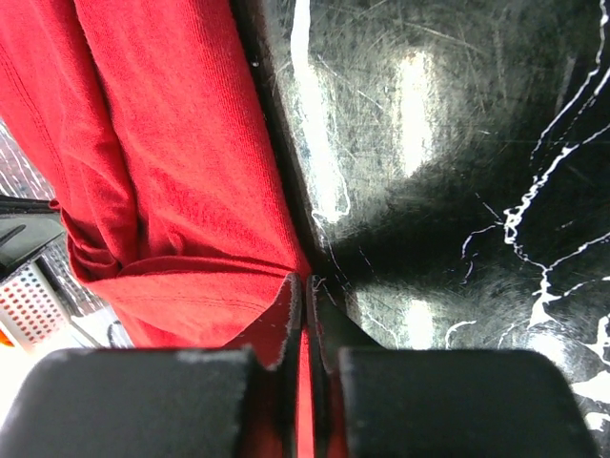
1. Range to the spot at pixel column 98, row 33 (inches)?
5.7 inches.
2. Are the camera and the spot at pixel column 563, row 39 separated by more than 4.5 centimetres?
Yes.
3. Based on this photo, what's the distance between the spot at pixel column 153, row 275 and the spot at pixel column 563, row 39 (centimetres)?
17.9 centimetres.
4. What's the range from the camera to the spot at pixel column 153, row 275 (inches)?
7.2 inches.
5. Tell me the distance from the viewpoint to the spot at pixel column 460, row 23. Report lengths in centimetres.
7.6 centimetres.
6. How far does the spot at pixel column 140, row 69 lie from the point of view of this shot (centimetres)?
13.9 centimetres.
